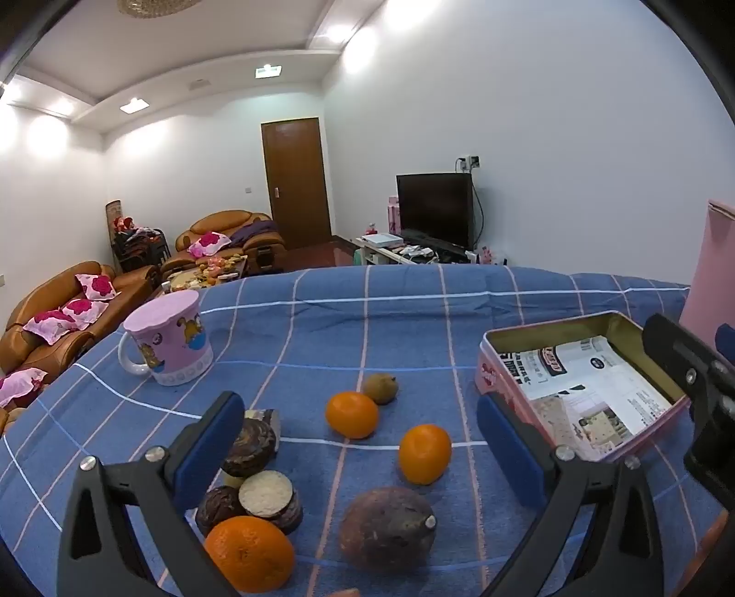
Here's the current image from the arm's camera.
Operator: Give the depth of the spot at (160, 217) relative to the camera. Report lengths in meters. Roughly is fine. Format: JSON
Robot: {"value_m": 3.20}
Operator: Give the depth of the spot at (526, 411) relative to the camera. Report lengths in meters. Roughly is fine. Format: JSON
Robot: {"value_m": 0.14}
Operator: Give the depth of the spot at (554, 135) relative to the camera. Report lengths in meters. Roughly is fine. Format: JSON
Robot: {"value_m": 0.84}
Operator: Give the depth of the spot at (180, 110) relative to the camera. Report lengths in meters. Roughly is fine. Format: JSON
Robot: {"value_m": 2.70}
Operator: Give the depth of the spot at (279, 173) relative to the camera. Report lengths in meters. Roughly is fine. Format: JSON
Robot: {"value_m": 3.70}
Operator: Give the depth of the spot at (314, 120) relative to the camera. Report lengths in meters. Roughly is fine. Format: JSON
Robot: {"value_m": 3.55}
